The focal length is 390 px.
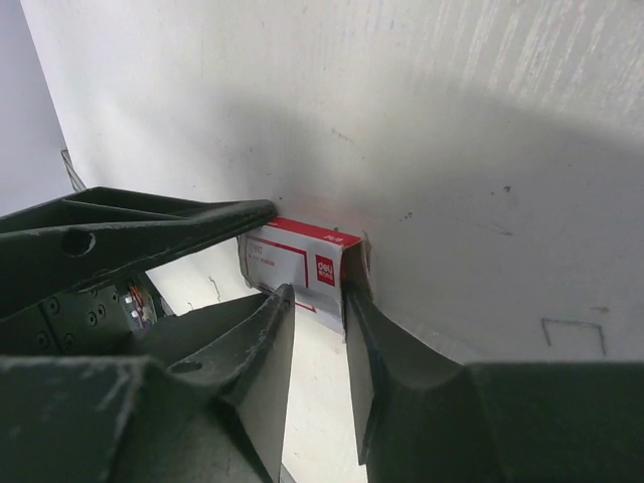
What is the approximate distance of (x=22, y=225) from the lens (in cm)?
12.2

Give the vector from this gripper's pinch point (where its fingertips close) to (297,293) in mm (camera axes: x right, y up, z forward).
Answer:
(-9, -2, 11)

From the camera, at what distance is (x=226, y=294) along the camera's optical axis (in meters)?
0.262

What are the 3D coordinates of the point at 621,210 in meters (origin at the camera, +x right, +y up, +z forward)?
(0.057, 0.006, 0.075)

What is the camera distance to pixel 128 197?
0.545 feet

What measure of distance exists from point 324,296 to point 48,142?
716mm

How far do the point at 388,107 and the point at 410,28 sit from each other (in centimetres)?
2.0

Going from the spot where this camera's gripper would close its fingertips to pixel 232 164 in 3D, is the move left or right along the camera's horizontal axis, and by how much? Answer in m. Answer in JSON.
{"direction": "left", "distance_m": 0.043}

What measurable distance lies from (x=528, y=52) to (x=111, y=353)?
18.0 cm

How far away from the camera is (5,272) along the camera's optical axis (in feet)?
0.323

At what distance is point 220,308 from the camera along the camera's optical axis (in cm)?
18.2

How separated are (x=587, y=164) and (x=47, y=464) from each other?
9.3 cm

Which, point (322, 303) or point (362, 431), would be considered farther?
point (322, 303)

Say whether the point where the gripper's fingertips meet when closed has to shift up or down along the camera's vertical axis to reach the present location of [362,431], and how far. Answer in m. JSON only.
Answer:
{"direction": "down", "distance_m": 0.027}

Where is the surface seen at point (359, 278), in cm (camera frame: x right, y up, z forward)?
(1.3, -1.2, 14.1)

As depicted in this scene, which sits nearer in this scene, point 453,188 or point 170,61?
point 453,188

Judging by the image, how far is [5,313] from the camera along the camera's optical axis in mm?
99

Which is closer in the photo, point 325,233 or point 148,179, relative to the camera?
point 325,233

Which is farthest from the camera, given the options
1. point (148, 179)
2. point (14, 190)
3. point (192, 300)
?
point (14, 190)

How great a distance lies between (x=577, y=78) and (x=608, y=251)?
0.113ft

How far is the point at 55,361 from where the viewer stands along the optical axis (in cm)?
3.5

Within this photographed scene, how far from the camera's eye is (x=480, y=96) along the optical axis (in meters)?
0.088

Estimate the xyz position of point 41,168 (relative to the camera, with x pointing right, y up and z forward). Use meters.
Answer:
(-0.488, 0.131, 0.671)

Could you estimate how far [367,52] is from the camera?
0.108 meters

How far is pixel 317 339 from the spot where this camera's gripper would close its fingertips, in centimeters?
4.7

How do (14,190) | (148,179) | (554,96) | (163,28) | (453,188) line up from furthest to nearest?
(14,190) > (148,179) > (163,28) > (453,188) > (554,96)

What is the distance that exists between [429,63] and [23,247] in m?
0.114
